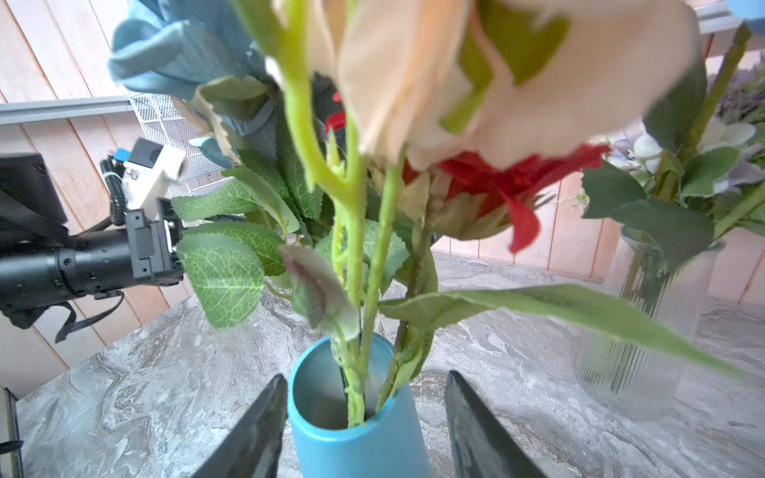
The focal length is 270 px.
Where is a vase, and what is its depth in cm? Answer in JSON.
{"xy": [378, 449], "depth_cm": 13.4}
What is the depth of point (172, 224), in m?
0.238
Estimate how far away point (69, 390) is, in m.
0.471
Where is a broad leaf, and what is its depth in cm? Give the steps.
Pixel: (221, 264)
Opposite edges: (194, 288), (258, 258)
Span in the image = sqrt((258 - 194)**2 + (288 - 258)**2) = 71 px
Actual span ~ 3.1 cm
Distance from the camera = focal length * actual span / span in the image = 270 * 3.1 / 71 = 11.8 cm
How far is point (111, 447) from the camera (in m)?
0.369
